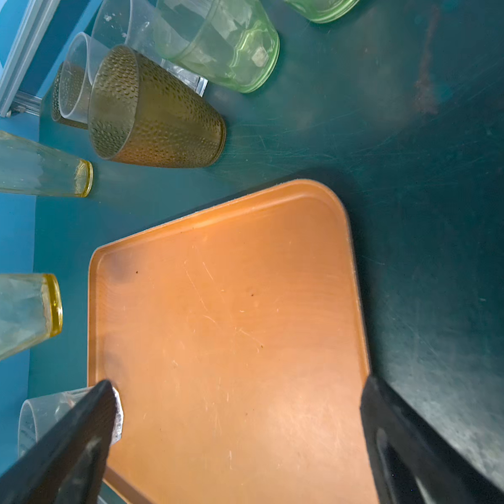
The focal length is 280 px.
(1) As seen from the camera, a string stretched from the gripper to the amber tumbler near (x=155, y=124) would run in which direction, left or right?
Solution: left
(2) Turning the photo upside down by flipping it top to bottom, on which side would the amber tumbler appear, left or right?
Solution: left
